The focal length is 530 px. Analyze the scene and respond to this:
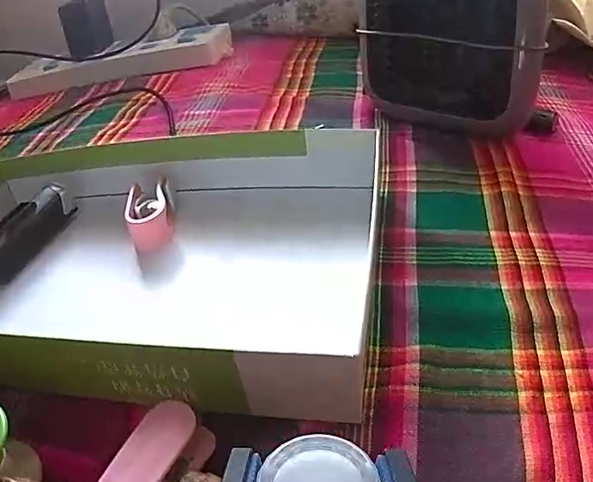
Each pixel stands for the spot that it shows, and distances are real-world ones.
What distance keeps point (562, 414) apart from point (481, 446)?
0.03m

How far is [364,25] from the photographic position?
1.055ft

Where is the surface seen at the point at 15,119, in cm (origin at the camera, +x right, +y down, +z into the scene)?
(-28.7, -13.6, 48.2)

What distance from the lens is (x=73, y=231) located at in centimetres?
28.3

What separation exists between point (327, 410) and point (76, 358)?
0.294 feet

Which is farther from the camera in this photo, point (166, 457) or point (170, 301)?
point (170, 301)

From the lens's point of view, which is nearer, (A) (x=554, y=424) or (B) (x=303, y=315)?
(A) (x=554, y=424)

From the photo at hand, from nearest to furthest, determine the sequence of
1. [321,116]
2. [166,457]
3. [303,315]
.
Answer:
[166,457]
[303,315]
[321,116]

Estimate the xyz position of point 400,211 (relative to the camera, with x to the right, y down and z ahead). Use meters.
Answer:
(0.052, -0.016, 0.266)

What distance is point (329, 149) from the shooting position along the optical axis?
27.0cm

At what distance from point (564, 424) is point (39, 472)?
0.19 meters

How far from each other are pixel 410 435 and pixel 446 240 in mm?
108

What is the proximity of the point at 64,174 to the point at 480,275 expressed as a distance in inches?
9.58

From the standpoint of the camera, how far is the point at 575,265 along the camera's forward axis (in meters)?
0.22

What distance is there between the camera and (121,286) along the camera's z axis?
0.783 ft

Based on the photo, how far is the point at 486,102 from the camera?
0.30 metres

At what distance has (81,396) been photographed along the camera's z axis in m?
0.19

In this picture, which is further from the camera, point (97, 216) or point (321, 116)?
point (321, 116)

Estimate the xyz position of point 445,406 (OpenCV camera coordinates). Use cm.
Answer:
(5.2, 5.6, 17.1)

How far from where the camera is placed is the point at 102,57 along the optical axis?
507 mm

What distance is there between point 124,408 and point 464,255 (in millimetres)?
160

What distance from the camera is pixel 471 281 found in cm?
21.8

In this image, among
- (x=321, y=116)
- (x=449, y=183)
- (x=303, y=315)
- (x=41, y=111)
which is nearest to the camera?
(x=303, y=315)
